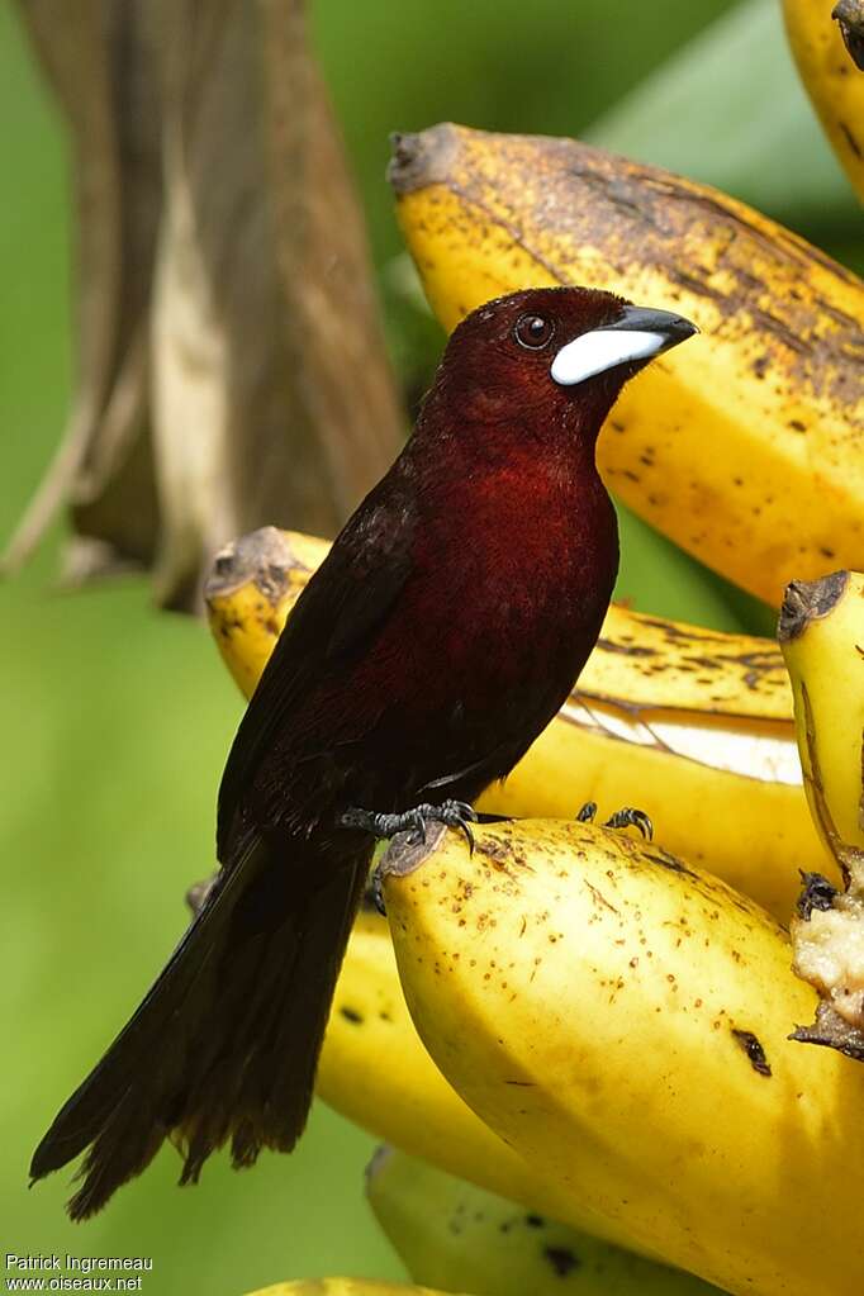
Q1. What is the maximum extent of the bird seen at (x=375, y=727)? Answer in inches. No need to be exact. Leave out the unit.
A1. 7

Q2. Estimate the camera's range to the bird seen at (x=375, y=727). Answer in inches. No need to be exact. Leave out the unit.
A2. 18

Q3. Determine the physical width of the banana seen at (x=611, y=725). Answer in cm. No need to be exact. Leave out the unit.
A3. 3

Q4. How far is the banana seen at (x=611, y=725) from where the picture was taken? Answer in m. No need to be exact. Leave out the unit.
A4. 0.47

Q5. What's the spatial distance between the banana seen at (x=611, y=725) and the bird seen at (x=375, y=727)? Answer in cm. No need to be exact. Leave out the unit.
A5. 4

